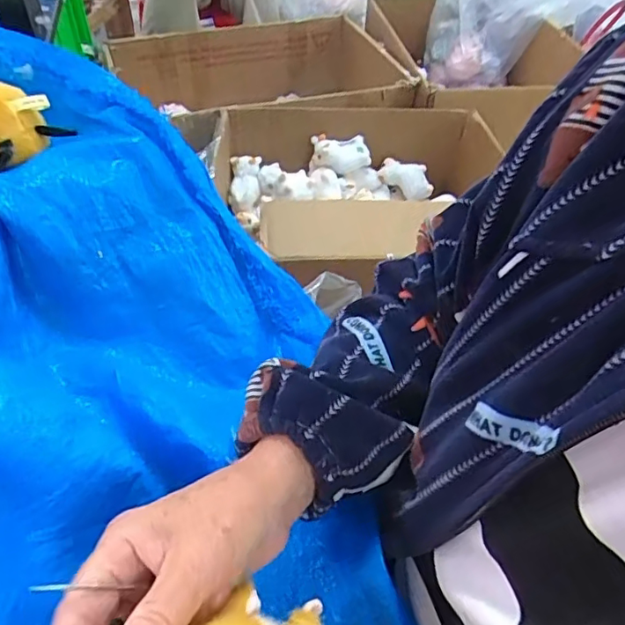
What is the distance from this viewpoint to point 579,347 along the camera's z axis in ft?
0.730

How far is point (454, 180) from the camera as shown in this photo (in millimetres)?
1249

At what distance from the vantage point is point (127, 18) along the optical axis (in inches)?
71.44

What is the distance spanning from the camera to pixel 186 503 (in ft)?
0.841

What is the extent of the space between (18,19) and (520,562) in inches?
32.29

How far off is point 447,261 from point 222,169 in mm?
967

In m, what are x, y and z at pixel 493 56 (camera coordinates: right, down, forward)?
(0.547, -0.773, 1.653)

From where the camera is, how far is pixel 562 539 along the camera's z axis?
214 millimetres

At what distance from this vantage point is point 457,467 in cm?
26.3

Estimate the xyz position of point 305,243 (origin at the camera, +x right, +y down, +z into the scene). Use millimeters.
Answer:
(-13, -123, 976)

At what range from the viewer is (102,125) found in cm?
53.4

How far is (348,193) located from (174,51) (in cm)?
67.3

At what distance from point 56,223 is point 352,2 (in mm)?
1581

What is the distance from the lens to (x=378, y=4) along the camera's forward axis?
165.7 cm

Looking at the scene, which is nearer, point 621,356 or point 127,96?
point 621,356

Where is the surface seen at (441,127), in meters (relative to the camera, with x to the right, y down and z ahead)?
(0.290, -0.417, 1.230)

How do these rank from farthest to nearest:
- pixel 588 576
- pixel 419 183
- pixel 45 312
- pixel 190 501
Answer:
pixel 419 183 → pixel 45 312 → pixel 190 501 → pixel 588 576

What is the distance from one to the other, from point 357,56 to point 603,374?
1603 millimetres

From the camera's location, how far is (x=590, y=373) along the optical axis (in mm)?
218

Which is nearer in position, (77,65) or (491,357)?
(491,357)

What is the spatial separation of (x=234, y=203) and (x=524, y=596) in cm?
106.6

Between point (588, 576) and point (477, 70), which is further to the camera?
point (477, 70)

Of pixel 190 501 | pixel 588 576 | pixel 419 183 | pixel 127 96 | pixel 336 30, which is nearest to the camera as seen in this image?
pixel 588 576
